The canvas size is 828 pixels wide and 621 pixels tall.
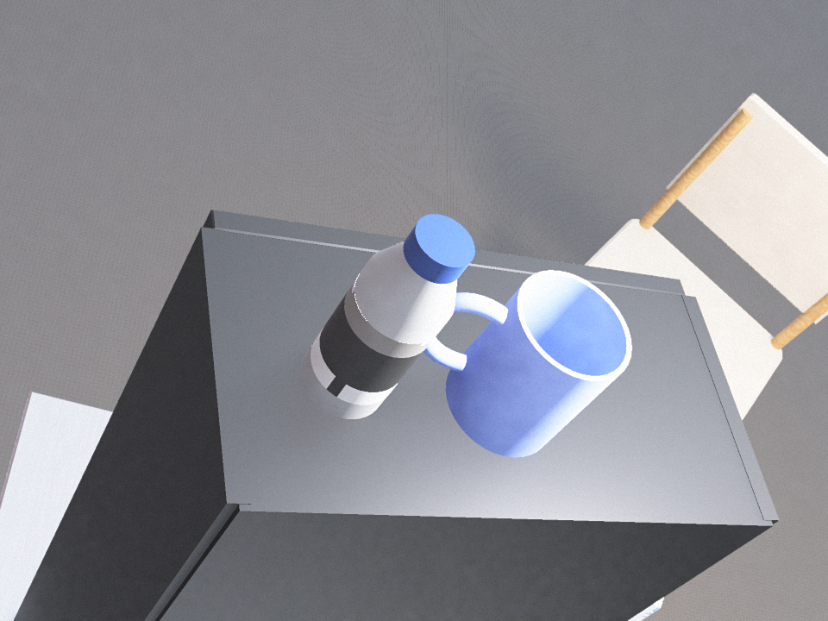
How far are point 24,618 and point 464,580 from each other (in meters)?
0.50

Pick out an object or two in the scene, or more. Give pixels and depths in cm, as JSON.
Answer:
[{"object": "bottle", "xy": [387, 318], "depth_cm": 52.6}]

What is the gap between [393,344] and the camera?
0.54m

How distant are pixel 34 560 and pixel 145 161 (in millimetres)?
1639

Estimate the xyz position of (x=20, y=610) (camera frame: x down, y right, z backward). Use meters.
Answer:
(0.264, -0.347, -1.010)

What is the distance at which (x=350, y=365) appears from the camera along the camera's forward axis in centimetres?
55.6

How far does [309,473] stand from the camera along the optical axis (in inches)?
22.07

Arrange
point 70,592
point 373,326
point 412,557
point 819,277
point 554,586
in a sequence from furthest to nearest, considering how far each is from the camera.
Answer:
point 819,277 > point 70,592 > point 554,586 > point 412,557 > point 373,326

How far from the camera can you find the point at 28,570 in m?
1.08

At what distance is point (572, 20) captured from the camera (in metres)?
3.75

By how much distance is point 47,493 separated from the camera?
113.0cm

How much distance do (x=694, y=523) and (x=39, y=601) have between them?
55.4cm

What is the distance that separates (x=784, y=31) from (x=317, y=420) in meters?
4.21

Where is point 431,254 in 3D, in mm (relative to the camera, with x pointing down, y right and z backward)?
(-25, 8, -506)

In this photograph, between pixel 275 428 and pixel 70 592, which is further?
pixel 70 592

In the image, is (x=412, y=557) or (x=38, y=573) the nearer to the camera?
(x=412, y=557)

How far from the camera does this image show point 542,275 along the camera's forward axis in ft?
1.95

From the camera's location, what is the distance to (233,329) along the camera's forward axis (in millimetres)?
590
